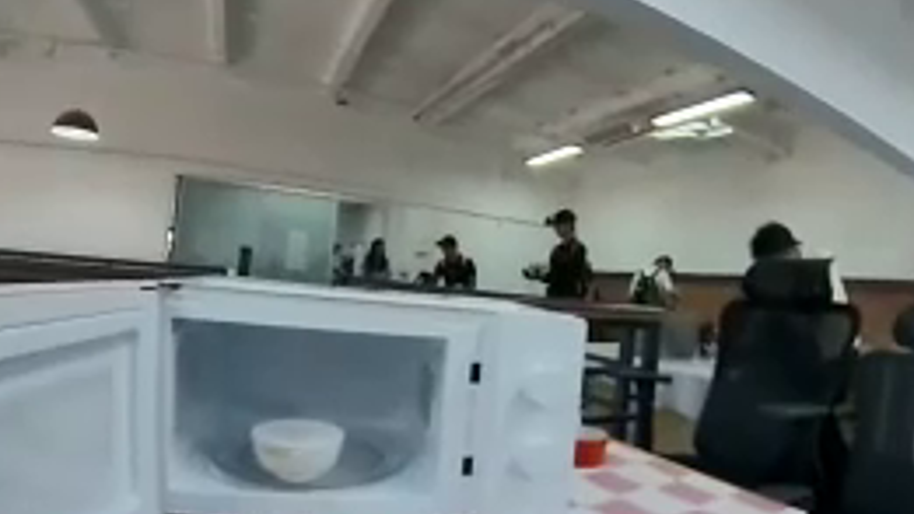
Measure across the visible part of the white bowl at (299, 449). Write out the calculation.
Actual span: about 9.3 cm
Opposite edges: (253, 451), (341, 451)
Apparent span = 341 - 253 = 88 px
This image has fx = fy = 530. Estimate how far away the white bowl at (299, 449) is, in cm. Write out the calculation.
Distance = focal length * actual span / apparent span = 530 * 9.3 / 88 = 56.0 cm
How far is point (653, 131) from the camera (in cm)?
535.5
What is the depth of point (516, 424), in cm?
54.5
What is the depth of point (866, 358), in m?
1.263
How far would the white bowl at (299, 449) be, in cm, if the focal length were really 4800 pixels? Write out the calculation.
Distance = focal length * actual span / apparent span = 4800 * 9.3 / 88 = 507.3 cm
